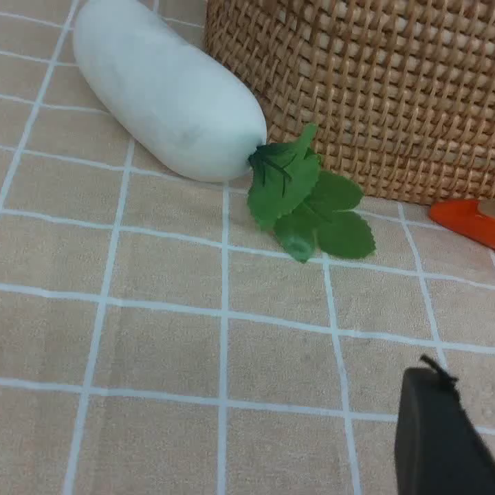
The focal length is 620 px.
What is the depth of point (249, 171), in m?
0.33
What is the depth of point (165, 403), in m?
0.23
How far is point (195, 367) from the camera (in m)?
0.24
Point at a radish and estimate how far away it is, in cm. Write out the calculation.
Position in the image: (174, 97)
Edge pixels: (129, 131), (198, 49)
Size in the image = √((198 - 129)² + (131 - 49)²) = 107 px
Physical size ≈ 5.3 cm
Distance = focal length · physical size / size in the image = 620 · 5.3 / 107 = 30.7 cm
